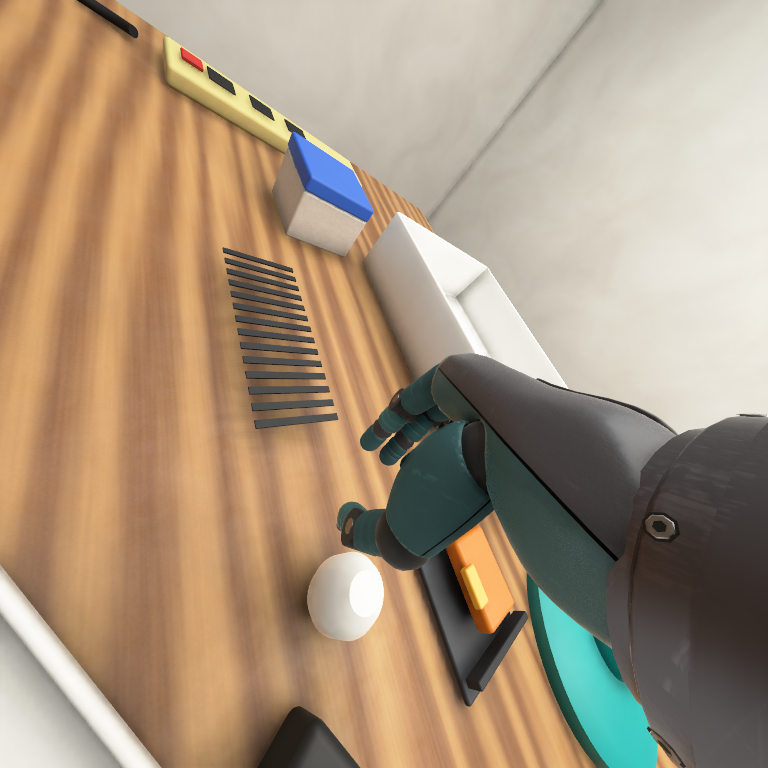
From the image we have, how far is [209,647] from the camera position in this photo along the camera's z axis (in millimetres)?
190

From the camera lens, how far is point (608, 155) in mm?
1400

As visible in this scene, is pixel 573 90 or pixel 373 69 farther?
pixel 573 90

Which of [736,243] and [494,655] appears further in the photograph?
[736,243]

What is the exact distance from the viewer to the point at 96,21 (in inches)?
18.52

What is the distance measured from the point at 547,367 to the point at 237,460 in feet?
2.26

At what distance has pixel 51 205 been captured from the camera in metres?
0.27

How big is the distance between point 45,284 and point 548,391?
38.8 cm

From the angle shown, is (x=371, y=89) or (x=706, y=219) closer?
(x=706, y=219)

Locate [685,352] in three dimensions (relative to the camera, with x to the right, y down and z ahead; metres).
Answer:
(1.336, -0.140, 1.208)

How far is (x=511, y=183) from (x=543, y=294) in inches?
30.72

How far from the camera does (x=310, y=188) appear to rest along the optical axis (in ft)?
1.43

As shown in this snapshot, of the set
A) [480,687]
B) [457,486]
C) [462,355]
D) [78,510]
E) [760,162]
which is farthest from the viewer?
[760,162]

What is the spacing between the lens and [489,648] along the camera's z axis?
0.30 metres

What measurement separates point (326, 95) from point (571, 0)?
4.371ft

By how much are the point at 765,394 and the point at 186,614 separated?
1.84 meters

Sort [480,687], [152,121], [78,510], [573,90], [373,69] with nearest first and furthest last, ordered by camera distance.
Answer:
[78,510] → [480,687] → [152,121] → [373,69] → [573,90]

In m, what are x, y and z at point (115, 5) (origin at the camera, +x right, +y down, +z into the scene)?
(-0.524, -0.739, 0.532)

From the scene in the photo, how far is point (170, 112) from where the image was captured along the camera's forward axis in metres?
0.47

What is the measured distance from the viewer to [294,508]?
26.9cm

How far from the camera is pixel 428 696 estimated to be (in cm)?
25.8

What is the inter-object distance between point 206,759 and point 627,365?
1.79m

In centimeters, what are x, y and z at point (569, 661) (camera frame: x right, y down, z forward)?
(23.8, 35.6, 35.0)
